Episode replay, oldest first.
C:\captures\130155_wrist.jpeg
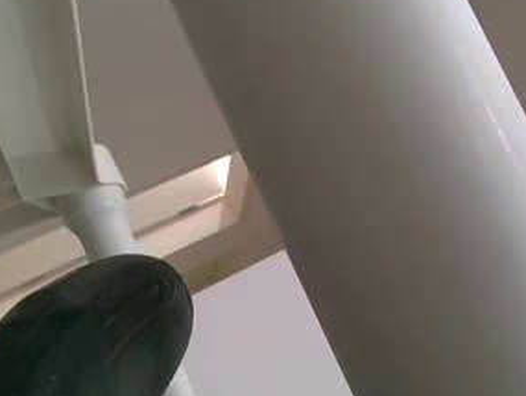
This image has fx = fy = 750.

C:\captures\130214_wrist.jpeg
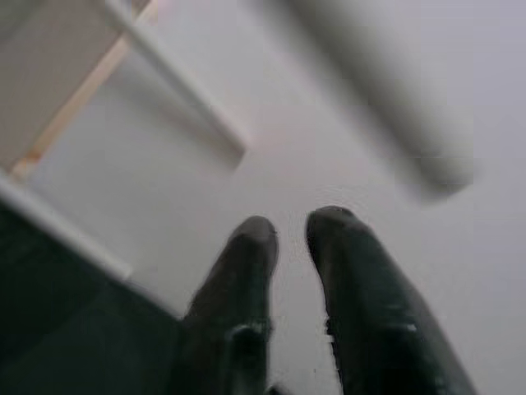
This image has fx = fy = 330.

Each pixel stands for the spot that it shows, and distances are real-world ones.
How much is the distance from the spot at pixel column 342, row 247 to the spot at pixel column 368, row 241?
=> 7 mm
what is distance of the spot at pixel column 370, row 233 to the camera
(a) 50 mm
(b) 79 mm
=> b
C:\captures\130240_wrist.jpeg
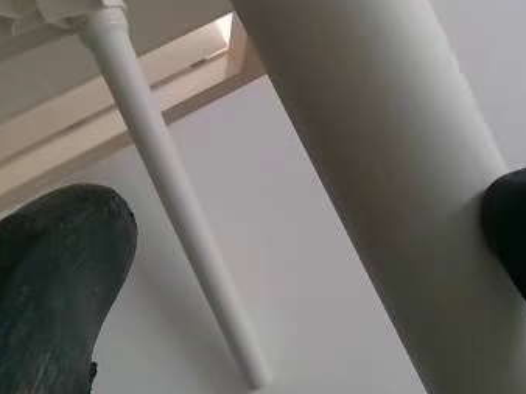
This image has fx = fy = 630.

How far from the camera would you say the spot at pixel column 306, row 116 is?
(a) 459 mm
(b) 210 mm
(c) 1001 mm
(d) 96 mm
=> d
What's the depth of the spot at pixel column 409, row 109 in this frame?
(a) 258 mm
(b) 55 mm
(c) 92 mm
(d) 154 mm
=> c
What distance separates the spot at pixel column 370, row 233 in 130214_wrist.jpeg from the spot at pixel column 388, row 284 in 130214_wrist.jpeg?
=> 18 mm
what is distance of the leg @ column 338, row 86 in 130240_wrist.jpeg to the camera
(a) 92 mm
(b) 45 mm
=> a
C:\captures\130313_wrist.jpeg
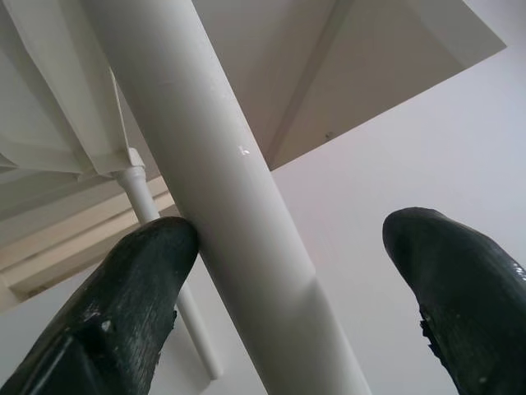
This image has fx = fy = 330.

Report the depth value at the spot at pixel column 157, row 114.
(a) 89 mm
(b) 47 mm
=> a
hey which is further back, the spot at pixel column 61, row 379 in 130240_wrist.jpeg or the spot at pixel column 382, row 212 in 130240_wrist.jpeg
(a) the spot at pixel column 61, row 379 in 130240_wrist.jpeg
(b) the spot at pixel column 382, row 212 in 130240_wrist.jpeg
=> b
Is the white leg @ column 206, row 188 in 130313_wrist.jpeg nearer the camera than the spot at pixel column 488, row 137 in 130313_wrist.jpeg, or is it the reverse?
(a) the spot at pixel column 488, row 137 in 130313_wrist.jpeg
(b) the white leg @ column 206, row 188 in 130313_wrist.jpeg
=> b
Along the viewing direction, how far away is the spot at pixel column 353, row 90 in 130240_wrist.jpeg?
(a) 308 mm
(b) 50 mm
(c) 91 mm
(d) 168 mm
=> c
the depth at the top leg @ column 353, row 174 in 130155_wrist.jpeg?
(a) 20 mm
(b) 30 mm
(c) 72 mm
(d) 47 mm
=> c
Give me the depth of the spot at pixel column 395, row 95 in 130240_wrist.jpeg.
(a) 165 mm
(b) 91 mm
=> b
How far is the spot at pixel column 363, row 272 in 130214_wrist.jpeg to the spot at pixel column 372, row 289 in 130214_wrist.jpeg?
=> 4 mm
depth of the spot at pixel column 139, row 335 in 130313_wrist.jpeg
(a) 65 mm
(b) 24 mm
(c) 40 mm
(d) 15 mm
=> a
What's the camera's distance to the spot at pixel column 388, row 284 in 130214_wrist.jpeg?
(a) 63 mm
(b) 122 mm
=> a
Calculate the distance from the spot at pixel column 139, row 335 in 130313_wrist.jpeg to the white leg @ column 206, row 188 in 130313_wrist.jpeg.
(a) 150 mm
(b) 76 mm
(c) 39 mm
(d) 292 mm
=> c
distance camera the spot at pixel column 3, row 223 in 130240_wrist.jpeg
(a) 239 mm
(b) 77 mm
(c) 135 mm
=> b
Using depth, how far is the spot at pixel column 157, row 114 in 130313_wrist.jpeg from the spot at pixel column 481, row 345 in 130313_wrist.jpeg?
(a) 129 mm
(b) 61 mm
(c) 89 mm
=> c
